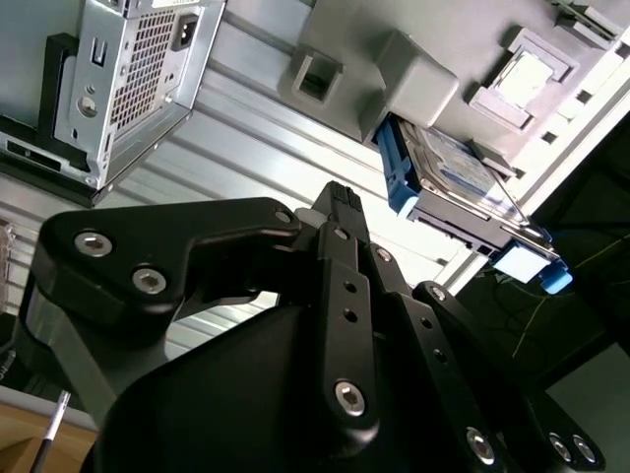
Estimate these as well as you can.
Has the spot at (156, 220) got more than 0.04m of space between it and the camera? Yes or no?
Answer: yes
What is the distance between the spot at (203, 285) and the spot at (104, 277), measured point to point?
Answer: ~0.033m
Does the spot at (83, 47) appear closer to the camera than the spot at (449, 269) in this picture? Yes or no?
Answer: yes
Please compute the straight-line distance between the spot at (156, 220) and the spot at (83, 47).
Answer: ~0.125m
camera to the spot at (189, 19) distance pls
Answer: ~0.269m
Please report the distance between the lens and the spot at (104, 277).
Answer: ~0.068m
